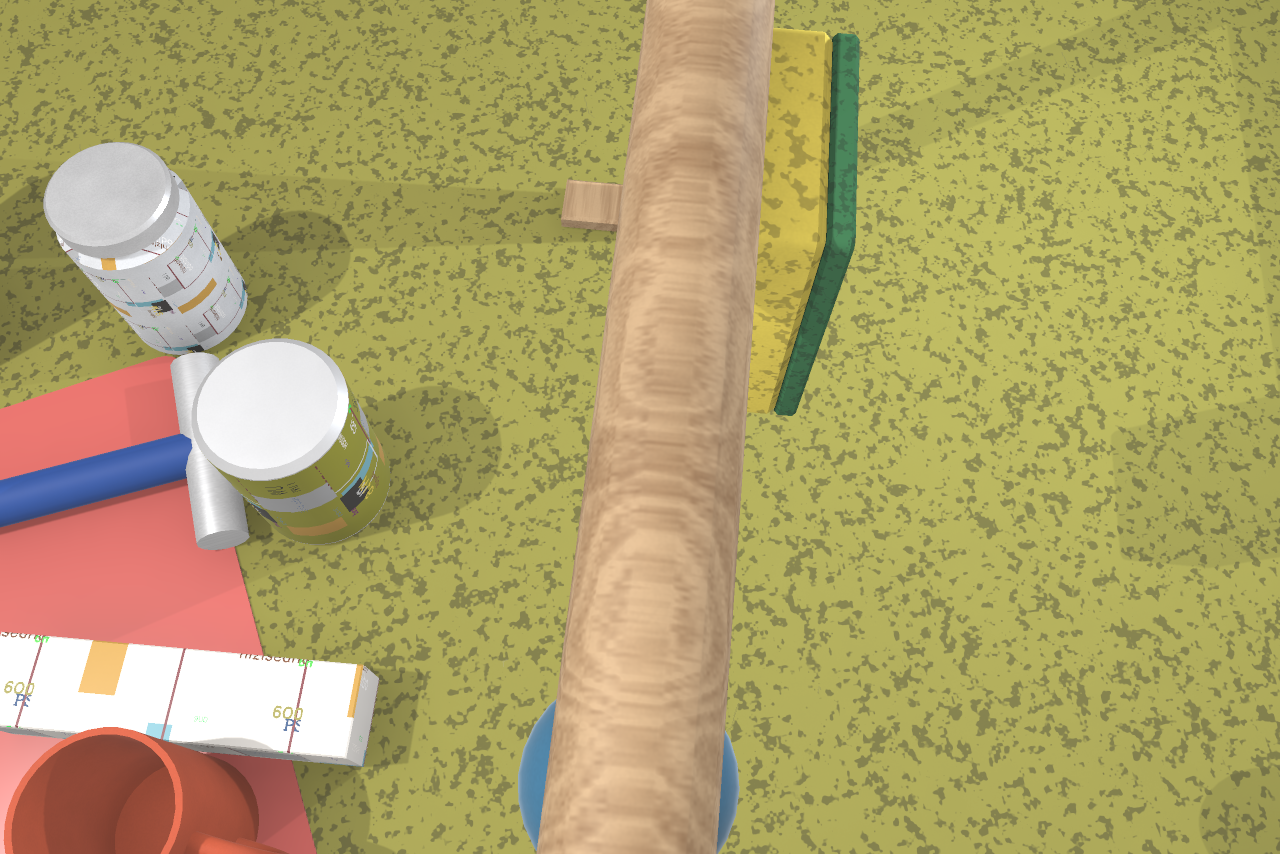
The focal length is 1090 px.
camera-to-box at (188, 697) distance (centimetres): 53.0
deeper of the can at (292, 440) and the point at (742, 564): point at (742, 564)
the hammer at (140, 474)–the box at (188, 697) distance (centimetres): 13.4
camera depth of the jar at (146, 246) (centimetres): 55.0
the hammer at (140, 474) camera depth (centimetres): 59.3
